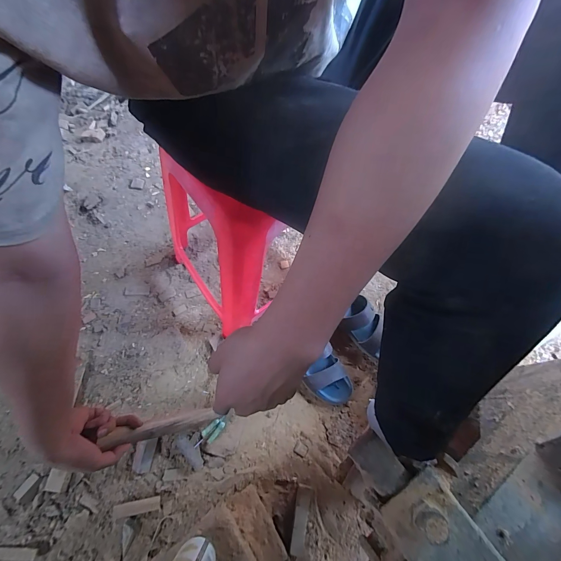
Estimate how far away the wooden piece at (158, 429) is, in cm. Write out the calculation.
Endpoints: (96, 443), (218, 414)
Real size ≈ 23.3 cm
Size in the image = √((218 - 96)² + (443 - 414)²) = 125 px
Focal length ≈ 300 px
Depth = focal length × real size / size in the image = 300 × 23.3 / 125 = 55.9 cm
